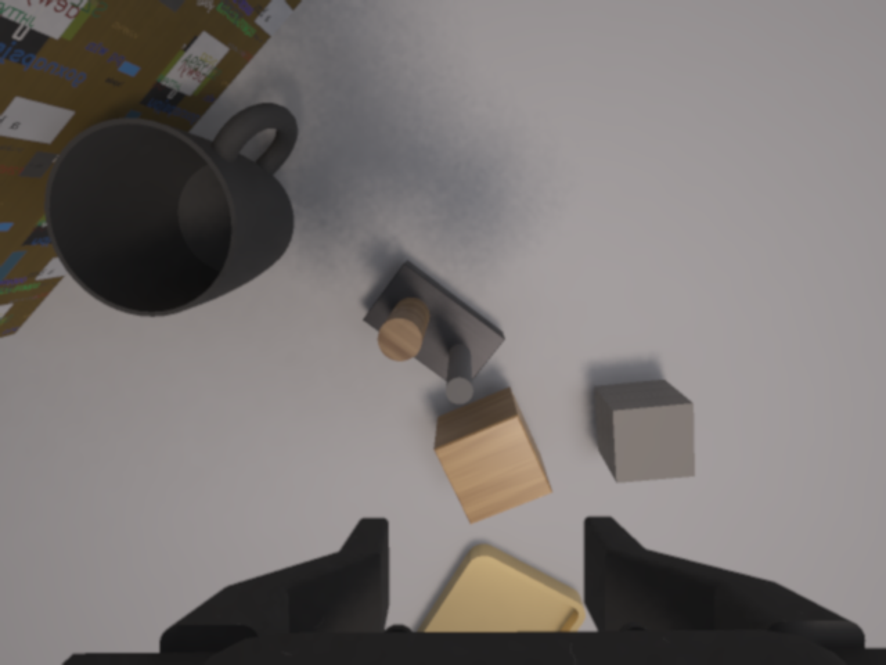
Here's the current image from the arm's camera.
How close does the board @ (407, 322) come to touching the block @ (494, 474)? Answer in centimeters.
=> 1.3 cm.
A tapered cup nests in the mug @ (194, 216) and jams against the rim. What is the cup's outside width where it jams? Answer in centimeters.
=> 6.9 cm.
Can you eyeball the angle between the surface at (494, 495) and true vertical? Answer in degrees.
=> 90 deg.
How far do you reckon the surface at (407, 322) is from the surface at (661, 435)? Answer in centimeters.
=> 14.2 cm.
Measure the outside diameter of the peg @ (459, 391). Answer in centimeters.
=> 1.2 cm.
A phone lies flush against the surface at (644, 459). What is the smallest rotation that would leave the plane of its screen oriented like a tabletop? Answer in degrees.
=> 0 deg.
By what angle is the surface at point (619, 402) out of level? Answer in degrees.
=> 90 deg.
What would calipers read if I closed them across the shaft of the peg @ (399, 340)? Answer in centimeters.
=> 1.9 cm.
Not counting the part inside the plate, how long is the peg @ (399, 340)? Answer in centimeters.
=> 5.6 cm.
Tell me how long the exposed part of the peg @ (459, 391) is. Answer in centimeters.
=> 5.9 cm.
